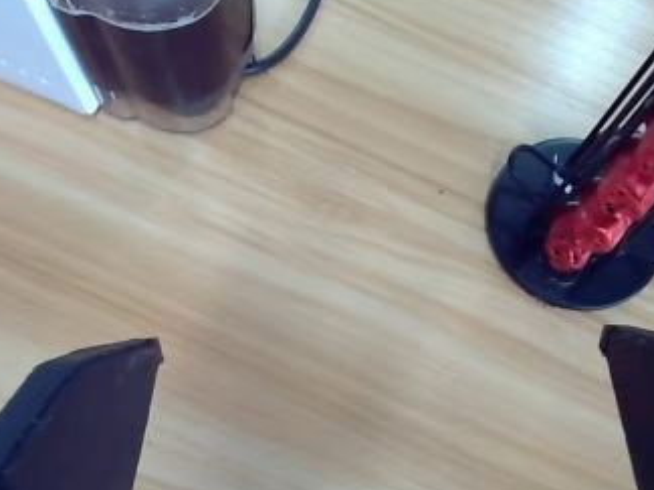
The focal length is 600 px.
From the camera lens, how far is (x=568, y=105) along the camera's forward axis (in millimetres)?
401

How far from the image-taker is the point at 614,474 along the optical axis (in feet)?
1.003

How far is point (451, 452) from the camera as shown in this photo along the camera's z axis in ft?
1.008

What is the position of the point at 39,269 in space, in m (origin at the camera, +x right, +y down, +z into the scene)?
(-0.154, 0.014, 0.338)

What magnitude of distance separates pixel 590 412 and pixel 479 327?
0.080 m

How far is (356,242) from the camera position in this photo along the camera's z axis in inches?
13.95

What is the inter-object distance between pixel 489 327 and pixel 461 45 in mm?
189

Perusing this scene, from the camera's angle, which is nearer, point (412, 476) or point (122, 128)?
point (412, 476)

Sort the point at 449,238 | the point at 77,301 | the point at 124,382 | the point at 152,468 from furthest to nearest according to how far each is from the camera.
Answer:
the point at 449,238, the point at 77,301, the point at 152,468, the point at 124,382

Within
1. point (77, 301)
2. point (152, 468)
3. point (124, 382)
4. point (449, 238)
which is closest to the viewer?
point (124, 382)

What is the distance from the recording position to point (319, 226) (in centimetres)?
35.7

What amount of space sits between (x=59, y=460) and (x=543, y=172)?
0.340 meters

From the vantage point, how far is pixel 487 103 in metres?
0.397

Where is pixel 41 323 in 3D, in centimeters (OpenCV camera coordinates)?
(-15.0, 4.2, 32.6)

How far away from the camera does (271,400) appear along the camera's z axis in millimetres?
315

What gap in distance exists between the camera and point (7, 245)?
34.2 cm

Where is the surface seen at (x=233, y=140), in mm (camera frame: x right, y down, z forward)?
(-54, -59, 376)

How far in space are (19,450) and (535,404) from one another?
0.296 m

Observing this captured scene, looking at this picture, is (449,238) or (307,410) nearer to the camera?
(307,410)

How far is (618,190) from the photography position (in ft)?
0.876

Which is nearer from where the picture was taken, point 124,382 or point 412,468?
point 124,382

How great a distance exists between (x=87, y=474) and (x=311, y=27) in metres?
0.362

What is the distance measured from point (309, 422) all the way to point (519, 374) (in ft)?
0.401
